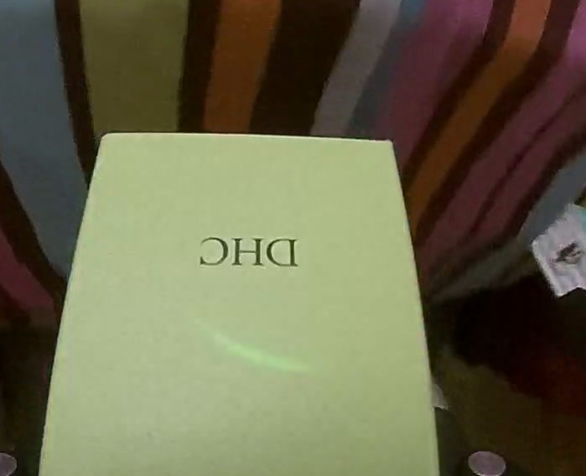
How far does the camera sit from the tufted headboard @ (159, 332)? No tufted headboard in this image.
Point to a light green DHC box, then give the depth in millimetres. (238, 388), 79 millimeters
